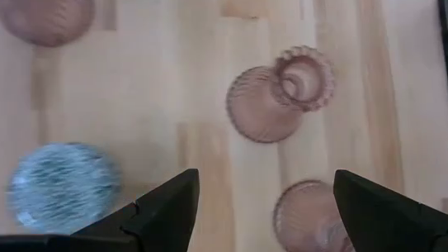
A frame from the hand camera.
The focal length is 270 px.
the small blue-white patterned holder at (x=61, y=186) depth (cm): 17
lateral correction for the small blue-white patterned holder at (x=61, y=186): left
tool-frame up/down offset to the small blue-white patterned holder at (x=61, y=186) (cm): 4 down
